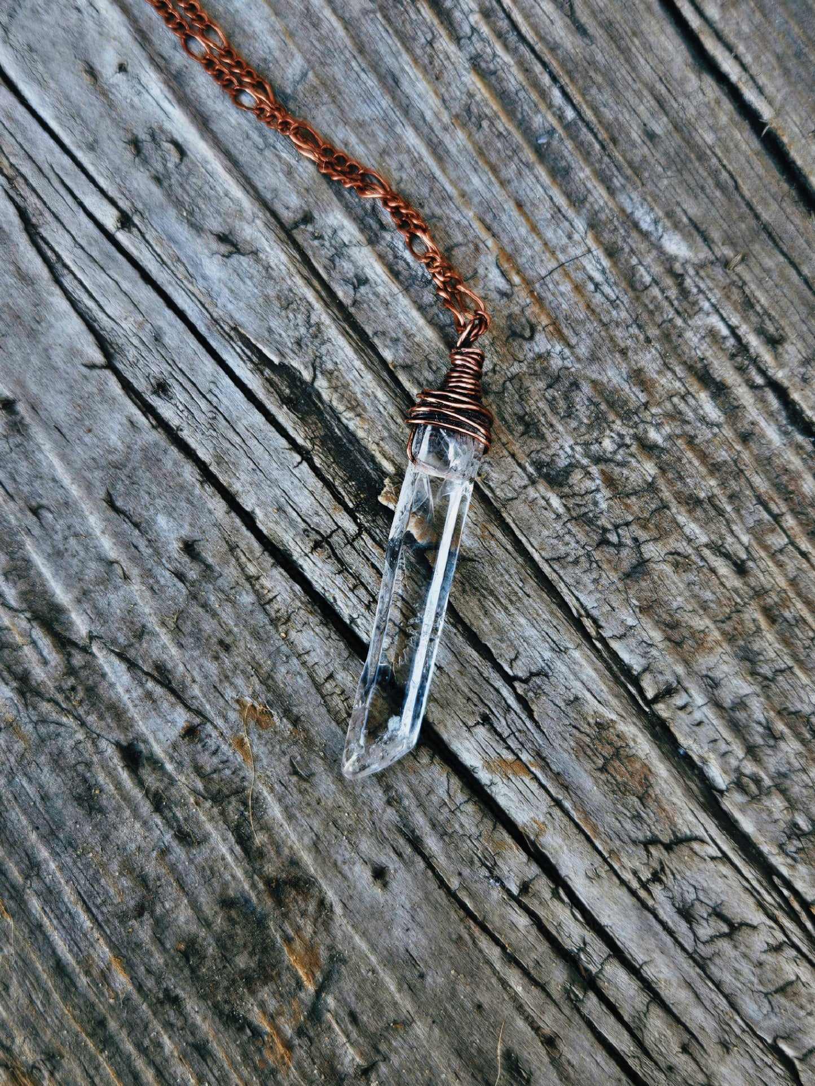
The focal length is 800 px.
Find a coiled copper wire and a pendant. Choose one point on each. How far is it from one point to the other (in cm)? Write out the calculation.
Coiled copper wire: pixel (457, 393), depth ≈ 9.5 cm
Pendant: pixel (417, 567), depth ≈ 10.0 cm
Offset in the image plane ≈ 2.1 cm
Depth offset = 10.0 - 9.5 = 0.5 cm
Distance = √(offset in the image plane² + depth offset²) = √(2.1² + 0.5²) = 2.2 cm
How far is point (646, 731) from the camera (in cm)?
10.5
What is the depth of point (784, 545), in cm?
10.3
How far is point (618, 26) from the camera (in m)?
0.100
